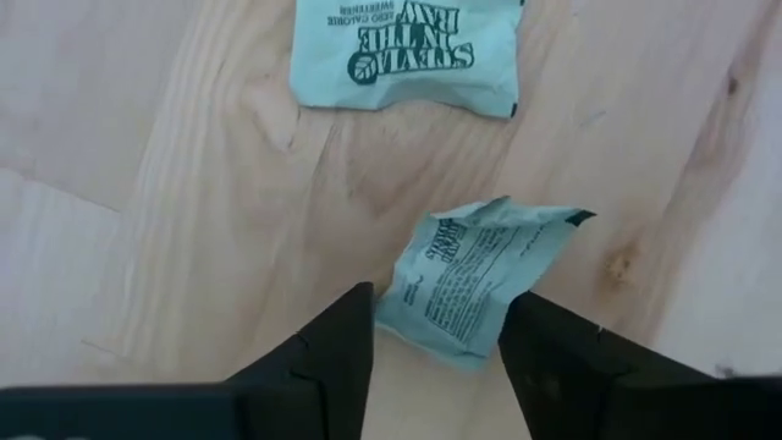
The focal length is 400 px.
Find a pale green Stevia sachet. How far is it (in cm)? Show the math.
Pixel: (386, 53)
Opposite edges: (293, 49), (516, 59)
Size in pixels = sqrt((516 - 293)^2 + (59 - 49)^2) = 223 px
True size ≈ 5.9 cm
Distance = focal length * true size / size in pixels = 400 * 5.9 / 223 = 10.6 cm
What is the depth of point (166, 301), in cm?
11.4
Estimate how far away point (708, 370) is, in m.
0.114
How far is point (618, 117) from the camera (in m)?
0.108
